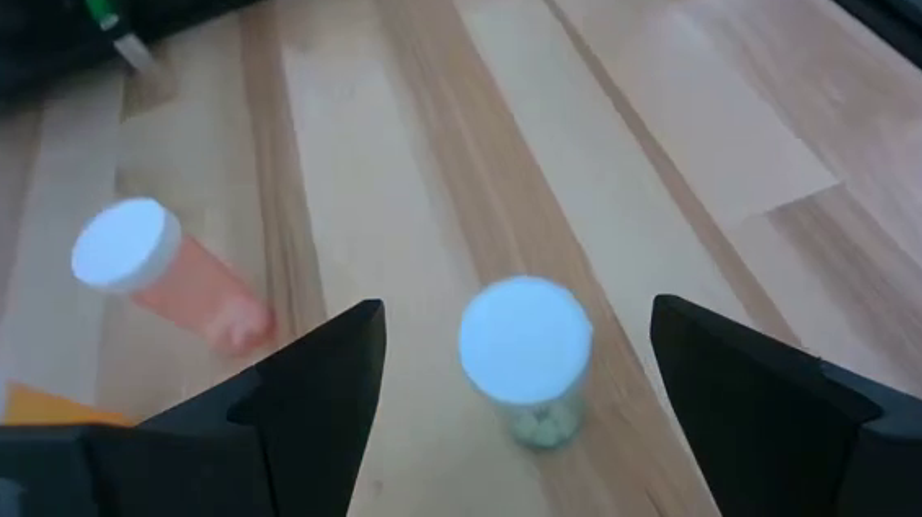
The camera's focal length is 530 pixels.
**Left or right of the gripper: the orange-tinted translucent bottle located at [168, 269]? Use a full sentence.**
To line up with the orange-tinted translucent bottle located at [168, 269], the gripper must shift left.

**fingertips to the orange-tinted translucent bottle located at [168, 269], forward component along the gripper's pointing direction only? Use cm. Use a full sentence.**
For the fingertips to be even with the orange-tinted translucent bottle located at [168, 269], the arm must advance 3.1 cm.

